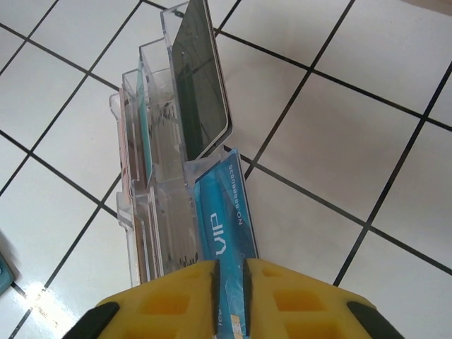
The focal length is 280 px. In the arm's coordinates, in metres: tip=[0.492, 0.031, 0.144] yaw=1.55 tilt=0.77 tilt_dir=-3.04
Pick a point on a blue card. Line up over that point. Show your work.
Blue card: pixel (224, 212)
Spot straight below the gripper: (240, 271)
Gap right in the image ≈ -0.007 m
Gap up in the image ≈ 0.026 m
Image right, in the arm's axes = (cos(yaw), sin(yaw)) = (cos(1.55), sin(1.55)) = (0.021, 1.000)
Image up, in the arm's axes = (-sin(yaw), cos(yaw)) = (-1.000, 0.021)
Move = gap right × image right + gap up × image up = -0.007 × (0.021, 1.000) + 0.026 × (-1.000, 0.021) = (-0.026, -0.006) m
Target = tip + move = (0.492, 0.031) + (-0.026, -0.006) = (0.466, 0.025) m
Length of the move = √((-0.026)² + (-0.006)²) = 0.027 m
Lined up before the move (within 0.02 m)? 0.027 ≥ 0.02, so no
